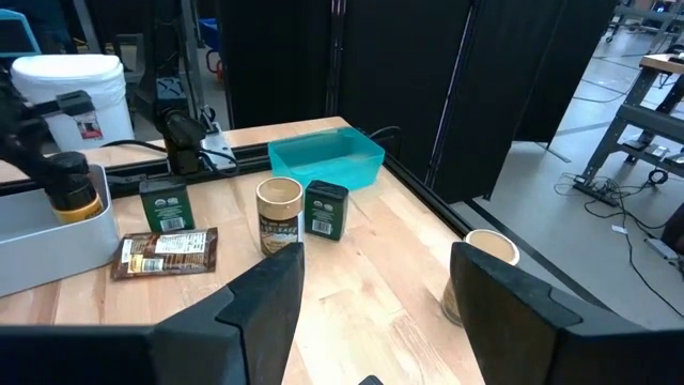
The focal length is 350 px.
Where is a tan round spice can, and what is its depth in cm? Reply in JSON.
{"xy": [279, 190], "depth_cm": 43.6}
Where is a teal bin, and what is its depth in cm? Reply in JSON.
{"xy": [338, 149], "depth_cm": 69.4}
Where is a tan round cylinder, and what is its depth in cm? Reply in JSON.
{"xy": [485, 240], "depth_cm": 38.6}
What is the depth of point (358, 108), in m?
1.398
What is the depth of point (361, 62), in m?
1.298
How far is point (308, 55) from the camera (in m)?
1.289
